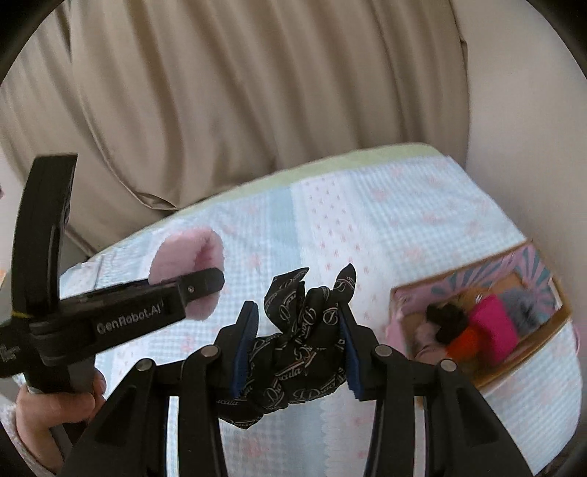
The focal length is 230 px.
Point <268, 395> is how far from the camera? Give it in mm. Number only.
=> 86
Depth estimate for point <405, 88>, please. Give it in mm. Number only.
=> 634
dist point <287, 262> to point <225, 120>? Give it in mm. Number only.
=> 537
